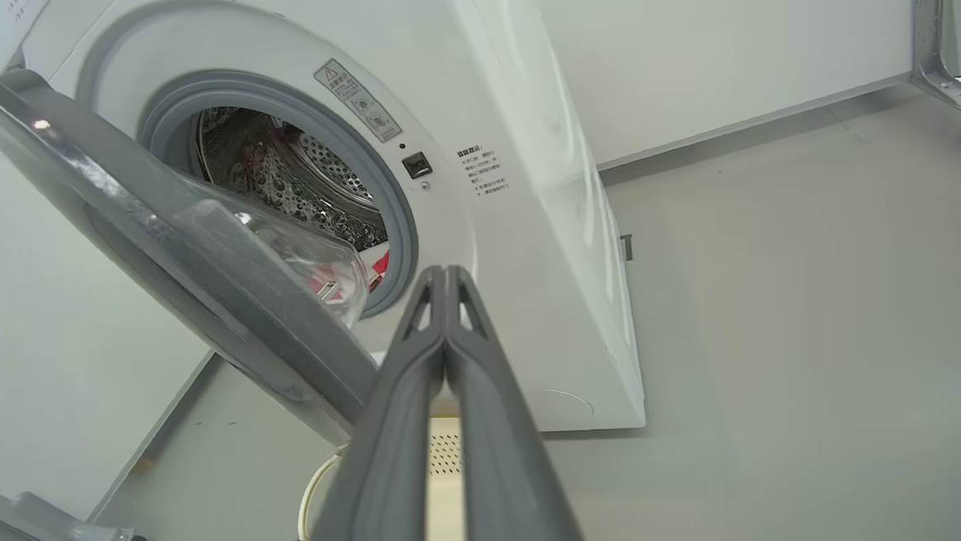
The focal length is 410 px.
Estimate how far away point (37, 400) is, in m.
0.94
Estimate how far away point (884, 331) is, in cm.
50.9
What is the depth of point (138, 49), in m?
0.37
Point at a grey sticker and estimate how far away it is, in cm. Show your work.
Location: (335, 78)
Opposite edges: (323, 66), (395, 135)
Apparent size = sqrt((395 - 323)^2 + (135 - 66)^2) = 100 px
Real size: about 8.2 cm
Depth = focal length * real size / apparent size = 410 * 8.2 / 100 = 33.6 cm
